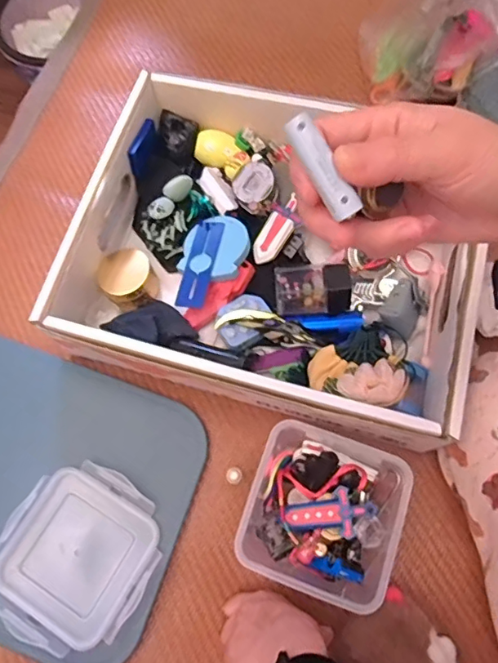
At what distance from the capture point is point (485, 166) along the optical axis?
23.1 cm

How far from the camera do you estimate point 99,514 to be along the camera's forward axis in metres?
0.510

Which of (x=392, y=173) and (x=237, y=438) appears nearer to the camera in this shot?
(x=392, y=173)

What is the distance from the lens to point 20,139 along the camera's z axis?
2.250 ft

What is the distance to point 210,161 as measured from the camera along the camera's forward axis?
2.001 feet

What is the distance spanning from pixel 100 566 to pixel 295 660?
215mm

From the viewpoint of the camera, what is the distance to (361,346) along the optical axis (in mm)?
503

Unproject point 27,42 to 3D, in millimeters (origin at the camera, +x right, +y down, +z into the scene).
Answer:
(-467, -608, 1072)

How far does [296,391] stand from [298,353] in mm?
86

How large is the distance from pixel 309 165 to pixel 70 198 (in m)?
0.493

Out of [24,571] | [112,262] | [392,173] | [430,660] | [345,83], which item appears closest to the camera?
[392,173]

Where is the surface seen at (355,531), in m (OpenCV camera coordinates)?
(0.090, 0.170, 0.452)

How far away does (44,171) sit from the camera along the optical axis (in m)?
0.659

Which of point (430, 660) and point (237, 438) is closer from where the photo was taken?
point (430, 660)

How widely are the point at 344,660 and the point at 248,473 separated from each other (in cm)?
17.6

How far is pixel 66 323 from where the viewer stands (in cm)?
48.1

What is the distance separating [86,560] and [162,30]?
2.188ft

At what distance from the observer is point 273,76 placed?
26.71 inches

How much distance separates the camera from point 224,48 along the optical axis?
69.9cm

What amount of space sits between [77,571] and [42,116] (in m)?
0.569

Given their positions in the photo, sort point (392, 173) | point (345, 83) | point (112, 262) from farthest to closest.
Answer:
1. point (345, 83)
2. point (112, 262)
3. point (392, 173)

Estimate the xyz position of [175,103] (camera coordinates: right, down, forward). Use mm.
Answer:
(-84, -263, 593)

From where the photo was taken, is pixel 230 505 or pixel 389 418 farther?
pixel 230 505
